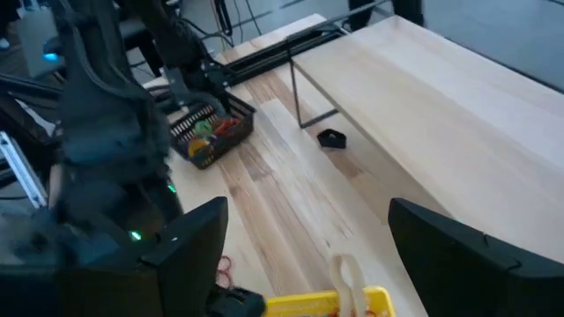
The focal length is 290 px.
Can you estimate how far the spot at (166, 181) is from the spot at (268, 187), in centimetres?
About 23.9 centimetres, straight-line.

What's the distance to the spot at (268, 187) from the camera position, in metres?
0.478 metres, roughly.

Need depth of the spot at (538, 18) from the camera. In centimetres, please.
The spot at (538, 18) sits about 214.1 centimetres away.

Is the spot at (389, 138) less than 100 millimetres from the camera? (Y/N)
N

